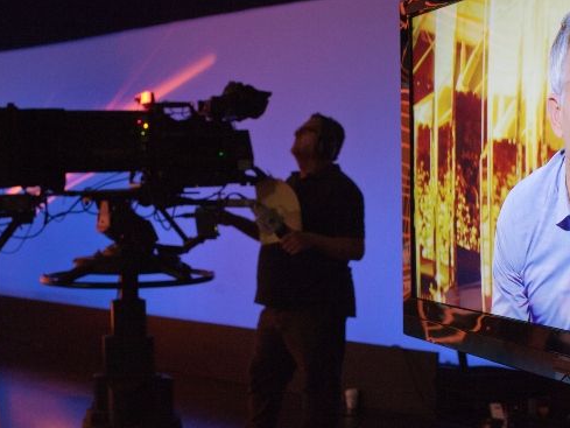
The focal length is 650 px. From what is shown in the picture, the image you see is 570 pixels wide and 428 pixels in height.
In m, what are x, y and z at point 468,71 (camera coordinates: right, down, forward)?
(0.48, -0.37, 1.67)

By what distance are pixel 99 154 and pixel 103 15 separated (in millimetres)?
3186

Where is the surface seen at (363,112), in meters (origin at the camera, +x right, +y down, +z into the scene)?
(0.49, -0.64, 4.06)

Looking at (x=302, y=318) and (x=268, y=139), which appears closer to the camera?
(x=302, y=318)

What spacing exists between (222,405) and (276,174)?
154 centimetres

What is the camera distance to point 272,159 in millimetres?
4523

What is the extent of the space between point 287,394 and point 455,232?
9.27 feet

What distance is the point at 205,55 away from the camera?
191 inches

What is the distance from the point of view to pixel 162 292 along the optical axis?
5102mm

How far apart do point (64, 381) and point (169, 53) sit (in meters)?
2.52

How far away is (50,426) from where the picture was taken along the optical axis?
379cm

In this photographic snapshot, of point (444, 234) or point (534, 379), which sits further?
point (534, 379)

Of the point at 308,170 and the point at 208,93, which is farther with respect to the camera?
the point at 208,93

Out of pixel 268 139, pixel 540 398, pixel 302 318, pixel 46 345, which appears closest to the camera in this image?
pixel 302 318

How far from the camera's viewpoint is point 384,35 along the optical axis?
3982mm

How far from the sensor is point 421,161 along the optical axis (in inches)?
72.9

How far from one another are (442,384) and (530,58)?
2.65 m

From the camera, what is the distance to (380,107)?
3986mm

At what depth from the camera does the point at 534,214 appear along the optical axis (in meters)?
1.50

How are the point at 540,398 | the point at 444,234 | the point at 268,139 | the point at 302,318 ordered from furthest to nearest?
the point at 268,139 > the point at 540,398 > the point at 302,318 > the point at 444,234

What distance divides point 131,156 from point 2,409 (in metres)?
2.61

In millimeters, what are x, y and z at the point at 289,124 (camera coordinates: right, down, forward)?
(34, -611, 4444)

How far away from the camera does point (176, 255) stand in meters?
2.45
